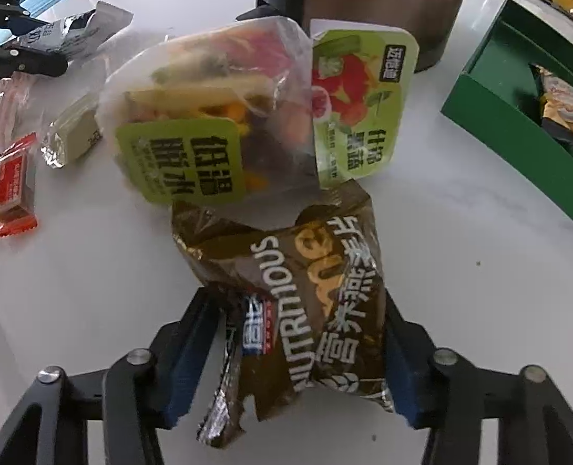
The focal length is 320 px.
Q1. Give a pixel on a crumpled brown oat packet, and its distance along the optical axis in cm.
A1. 302,274, 8.6 cm

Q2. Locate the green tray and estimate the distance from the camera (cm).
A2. 564,195, 13.0 cm

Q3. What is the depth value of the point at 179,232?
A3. ~9.9 cm

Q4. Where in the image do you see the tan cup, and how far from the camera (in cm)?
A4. no tan cup visible

